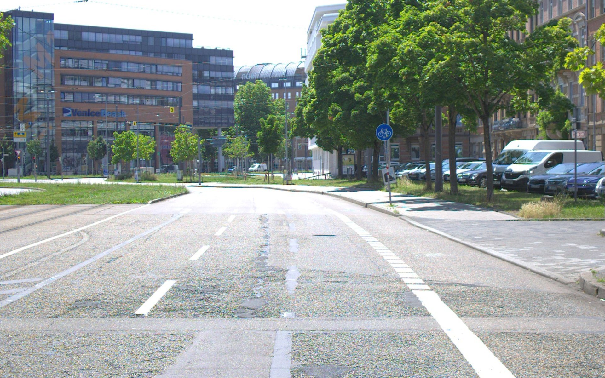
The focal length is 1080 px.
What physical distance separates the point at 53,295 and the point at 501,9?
84.2 feet

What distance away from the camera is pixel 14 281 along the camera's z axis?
13804mm

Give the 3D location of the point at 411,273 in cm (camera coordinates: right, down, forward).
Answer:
(155, 123, 1515)

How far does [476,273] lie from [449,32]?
92.2 feet

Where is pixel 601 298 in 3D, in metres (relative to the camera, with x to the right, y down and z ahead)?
(3.51, 1.32, 12.63)

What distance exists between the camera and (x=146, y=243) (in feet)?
65.3

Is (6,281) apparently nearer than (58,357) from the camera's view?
No

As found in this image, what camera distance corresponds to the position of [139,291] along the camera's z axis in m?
12.7

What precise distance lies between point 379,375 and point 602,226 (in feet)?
60.8

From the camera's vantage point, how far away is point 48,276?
14297 millimetres

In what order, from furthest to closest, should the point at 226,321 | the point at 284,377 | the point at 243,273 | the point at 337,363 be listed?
1. the point at 243,273
2. the point at 226,321
3. the point at 337,363
4. the point at 284,377

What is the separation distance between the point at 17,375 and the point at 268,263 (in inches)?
341

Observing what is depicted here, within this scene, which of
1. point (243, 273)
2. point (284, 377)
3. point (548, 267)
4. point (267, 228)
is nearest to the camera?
point (284, 377)

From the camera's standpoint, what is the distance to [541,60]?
117ft

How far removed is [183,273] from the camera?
14.6 meters

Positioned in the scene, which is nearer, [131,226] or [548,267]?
[548,267]

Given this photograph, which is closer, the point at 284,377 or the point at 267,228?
the point at 284,377

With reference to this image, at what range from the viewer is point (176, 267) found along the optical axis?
15.5 meters

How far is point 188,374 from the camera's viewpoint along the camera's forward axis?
786 centimetres

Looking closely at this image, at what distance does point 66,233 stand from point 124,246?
3787 millimetres

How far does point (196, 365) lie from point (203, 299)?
4079mm

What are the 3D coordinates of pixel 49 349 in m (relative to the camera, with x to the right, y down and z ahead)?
(-2.05, 1.34, 8.83)

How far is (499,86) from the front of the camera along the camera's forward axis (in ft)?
122
